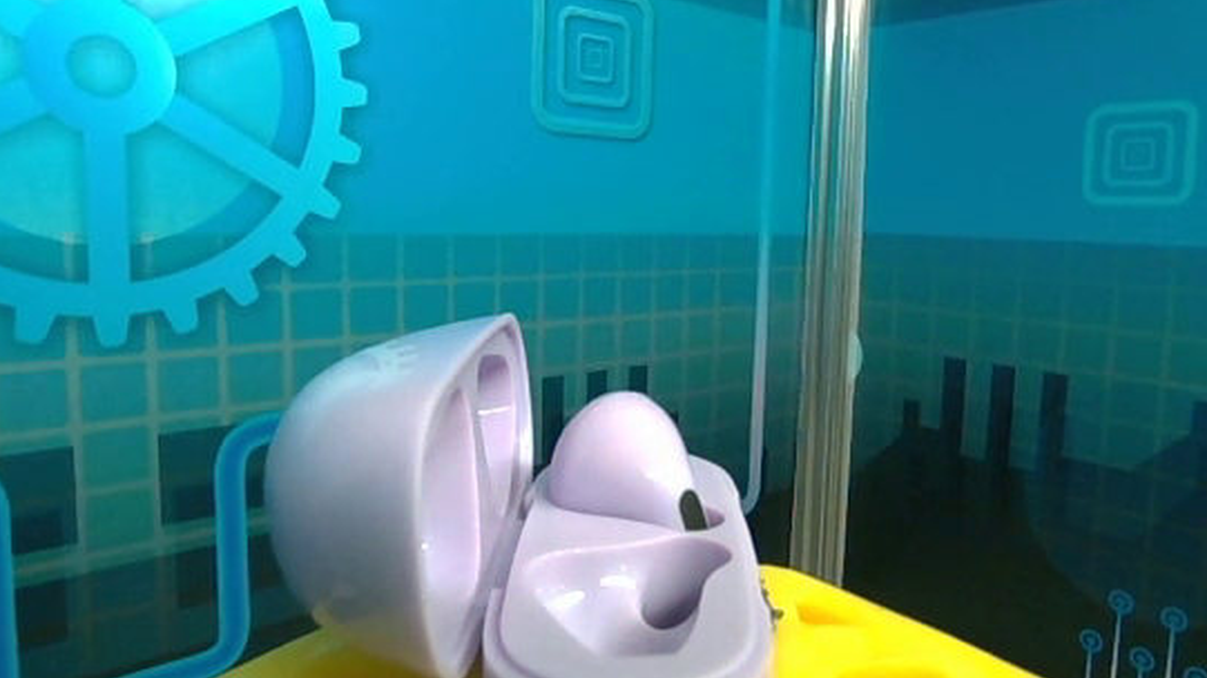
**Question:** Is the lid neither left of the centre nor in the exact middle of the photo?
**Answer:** No.

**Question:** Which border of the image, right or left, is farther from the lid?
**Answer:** Right.

